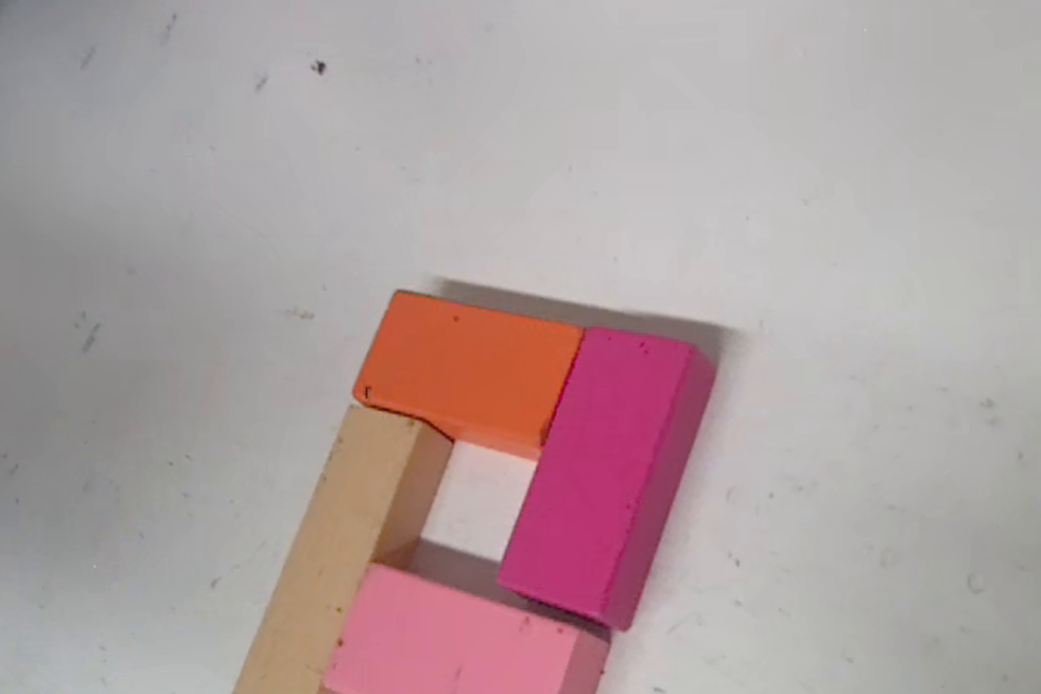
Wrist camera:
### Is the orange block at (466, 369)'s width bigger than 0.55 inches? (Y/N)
Y

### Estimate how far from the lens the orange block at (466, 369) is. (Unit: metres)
The z-distance from the camera to the orange block at (466, 369) is 0.254 metres.

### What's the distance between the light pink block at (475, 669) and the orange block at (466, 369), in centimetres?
Between the light pink block at (475, 669) and the orange block at (466, 369), the distance is 6.9 centimetres.

